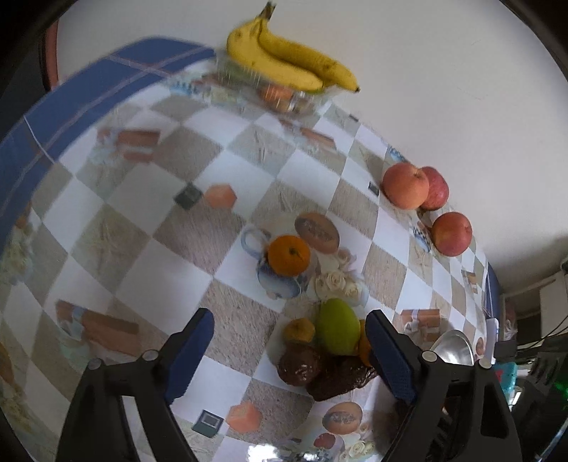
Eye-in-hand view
**In a top-to-bottom list of what's in the photo, would the orange seen at 288,252 be placed after the green fruit seen at 338,328?**
no

**If y grows downward from the top of the photo, does the orange seen at 288,252 have a bigger y than the green fruit seen at 338,328?**
no

